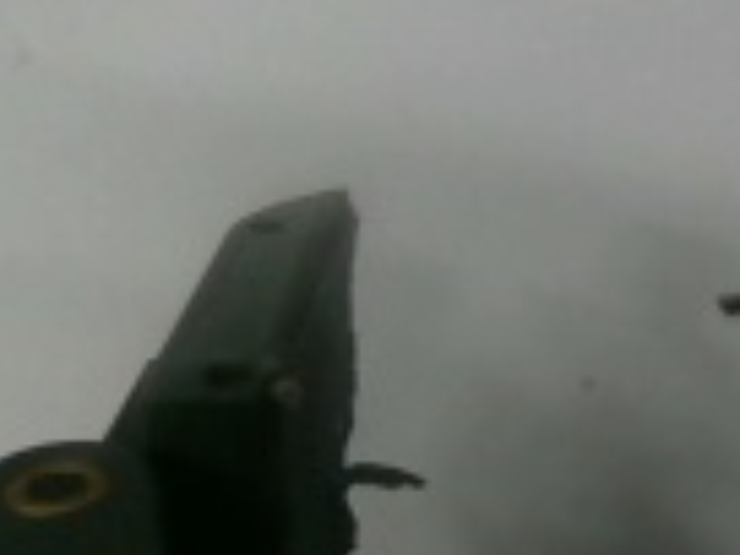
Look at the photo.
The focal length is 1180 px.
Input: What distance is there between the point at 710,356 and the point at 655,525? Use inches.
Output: around 0.8 in
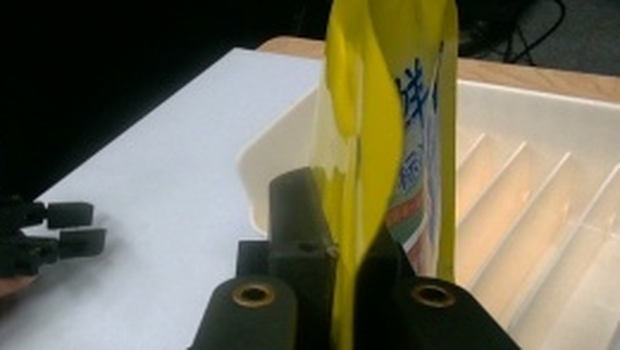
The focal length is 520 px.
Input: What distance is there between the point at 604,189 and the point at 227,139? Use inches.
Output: around 13.8 in
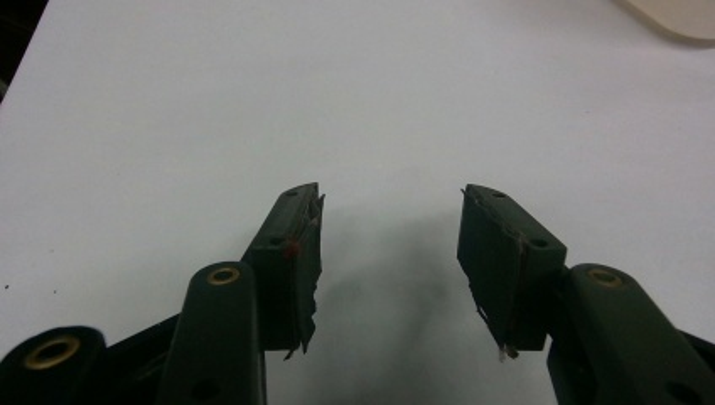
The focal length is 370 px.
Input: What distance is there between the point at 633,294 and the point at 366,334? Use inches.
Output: around 2.6 in
